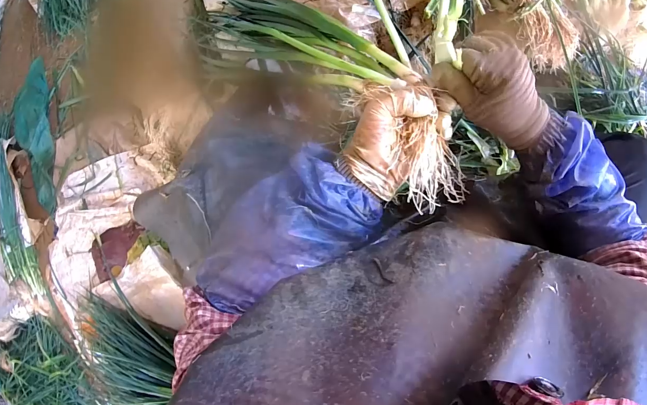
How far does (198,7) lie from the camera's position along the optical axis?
2.137 ft

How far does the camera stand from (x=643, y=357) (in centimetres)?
10.0

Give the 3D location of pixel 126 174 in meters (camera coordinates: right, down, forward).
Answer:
(-0.581, -0.075, 0.812)

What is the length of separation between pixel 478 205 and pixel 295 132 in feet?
1.071

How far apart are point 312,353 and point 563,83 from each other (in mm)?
816

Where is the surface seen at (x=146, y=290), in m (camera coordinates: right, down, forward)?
(-0.484, 0.230, 0.751)

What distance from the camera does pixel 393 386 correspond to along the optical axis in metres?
0.170

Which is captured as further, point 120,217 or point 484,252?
point 120,217

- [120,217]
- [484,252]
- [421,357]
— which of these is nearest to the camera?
[421,357]

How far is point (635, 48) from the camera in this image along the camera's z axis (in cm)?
54.4

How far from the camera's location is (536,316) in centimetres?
15.4

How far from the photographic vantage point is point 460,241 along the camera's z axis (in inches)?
10.12

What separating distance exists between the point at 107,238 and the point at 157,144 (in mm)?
370

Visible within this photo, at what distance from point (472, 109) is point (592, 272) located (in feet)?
0.599

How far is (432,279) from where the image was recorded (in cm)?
22.9

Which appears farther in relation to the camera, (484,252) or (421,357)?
(484,252)

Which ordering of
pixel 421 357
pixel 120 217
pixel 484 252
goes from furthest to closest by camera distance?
pixel 120 217
pixel 484 252
pixel 421 357

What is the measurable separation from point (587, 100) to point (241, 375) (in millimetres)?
828

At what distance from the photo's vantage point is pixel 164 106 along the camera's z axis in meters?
0.689

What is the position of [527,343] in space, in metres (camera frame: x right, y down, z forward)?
(0.108, 0.080, 0.139)

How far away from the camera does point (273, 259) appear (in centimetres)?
29.6

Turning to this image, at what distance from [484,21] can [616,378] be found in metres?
0.589
